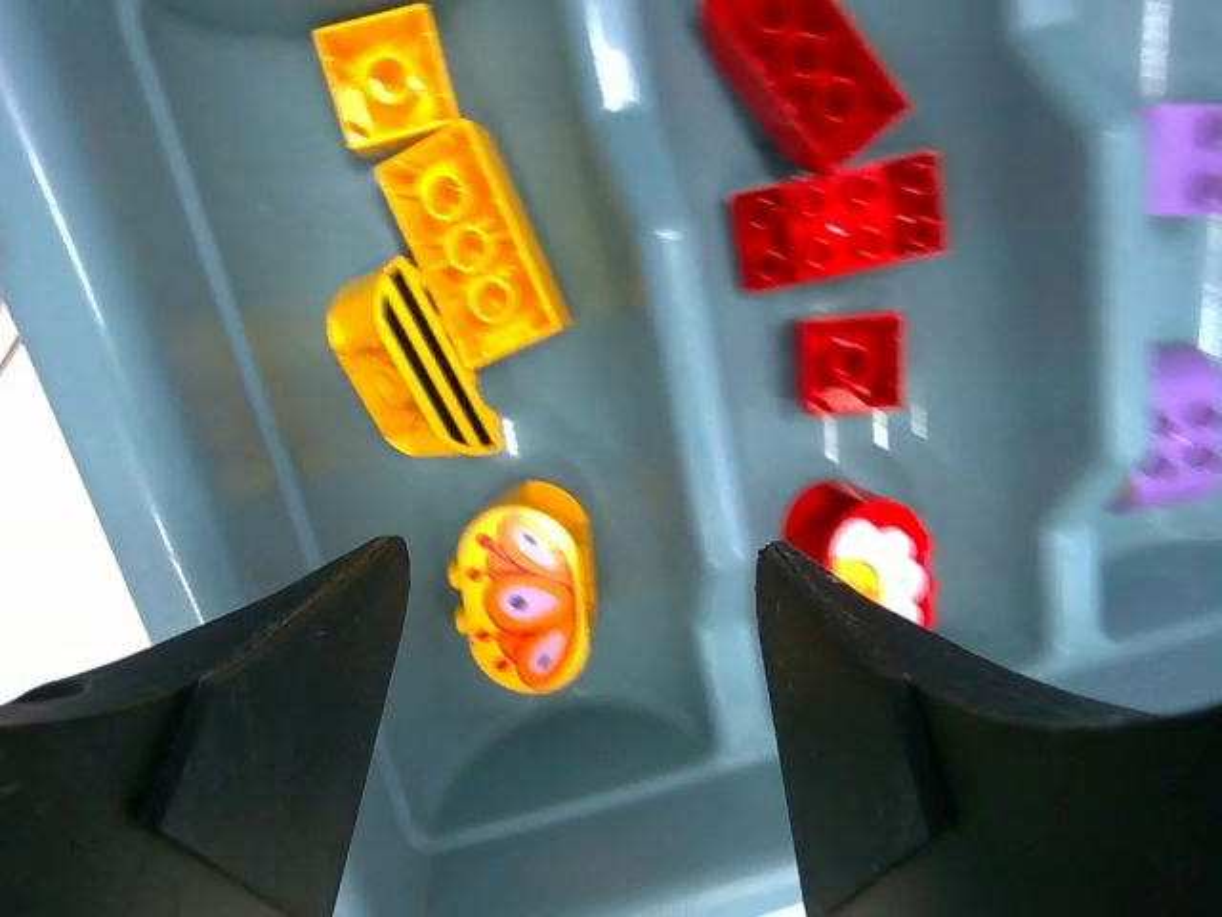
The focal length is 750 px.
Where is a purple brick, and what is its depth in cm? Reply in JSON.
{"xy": [1186, 132], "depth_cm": 22.0}
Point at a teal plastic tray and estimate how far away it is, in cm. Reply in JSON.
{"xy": [188, 209], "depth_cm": 18.1}
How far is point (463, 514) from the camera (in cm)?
24.9
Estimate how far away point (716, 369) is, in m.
0.190
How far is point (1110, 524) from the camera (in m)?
0.297
